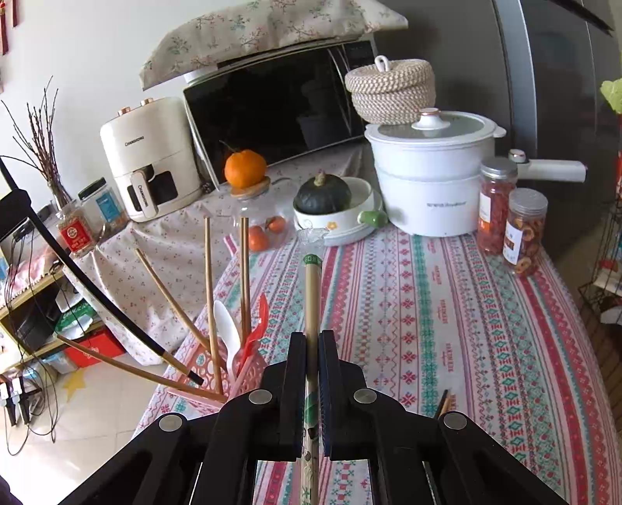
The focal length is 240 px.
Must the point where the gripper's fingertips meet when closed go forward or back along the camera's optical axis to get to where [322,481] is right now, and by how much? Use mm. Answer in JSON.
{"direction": "forward", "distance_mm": 92}

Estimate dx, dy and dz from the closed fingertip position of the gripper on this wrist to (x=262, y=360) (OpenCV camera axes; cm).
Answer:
(-5.1, 6.2, 14.1)

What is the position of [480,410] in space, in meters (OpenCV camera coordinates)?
(0.175, 0.155, 0.232)

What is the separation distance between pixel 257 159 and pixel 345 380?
0.506 metres

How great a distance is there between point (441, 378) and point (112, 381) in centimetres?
102.9

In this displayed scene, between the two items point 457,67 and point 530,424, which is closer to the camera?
point 530,424

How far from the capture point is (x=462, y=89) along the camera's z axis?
556 mm

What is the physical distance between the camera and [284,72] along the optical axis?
53.5 cm

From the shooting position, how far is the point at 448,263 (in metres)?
0.417

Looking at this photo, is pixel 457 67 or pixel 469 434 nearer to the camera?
pixel 469 434

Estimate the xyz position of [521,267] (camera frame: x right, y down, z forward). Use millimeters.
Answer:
(305, 9, 340)

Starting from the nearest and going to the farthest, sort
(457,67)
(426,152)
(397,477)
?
(397,477)
(426,152)
(457,67)

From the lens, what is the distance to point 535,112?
0.390 metres

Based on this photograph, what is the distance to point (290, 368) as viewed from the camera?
0.092m

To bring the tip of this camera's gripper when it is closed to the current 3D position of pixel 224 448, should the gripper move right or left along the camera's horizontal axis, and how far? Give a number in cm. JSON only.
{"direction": "left", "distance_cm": 2.2}

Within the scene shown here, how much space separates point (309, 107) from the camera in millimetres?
602

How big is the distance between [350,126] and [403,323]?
508 mm

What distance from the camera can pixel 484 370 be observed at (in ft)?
0.872

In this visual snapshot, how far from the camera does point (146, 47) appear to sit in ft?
2.010

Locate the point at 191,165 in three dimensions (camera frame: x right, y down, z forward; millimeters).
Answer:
(-314, -250, 672)

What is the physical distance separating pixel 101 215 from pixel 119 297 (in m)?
0.236

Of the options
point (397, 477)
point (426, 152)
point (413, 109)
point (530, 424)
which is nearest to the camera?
point (397, 477)

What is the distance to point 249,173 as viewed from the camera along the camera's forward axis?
0.515m

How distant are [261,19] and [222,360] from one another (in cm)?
62.6

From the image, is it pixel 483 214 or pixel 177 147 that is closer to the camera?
pixel 483 214

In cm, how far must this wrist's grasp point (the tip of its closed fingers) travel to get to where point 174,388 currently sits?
19.0

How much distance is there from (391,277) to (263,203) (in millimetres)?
286
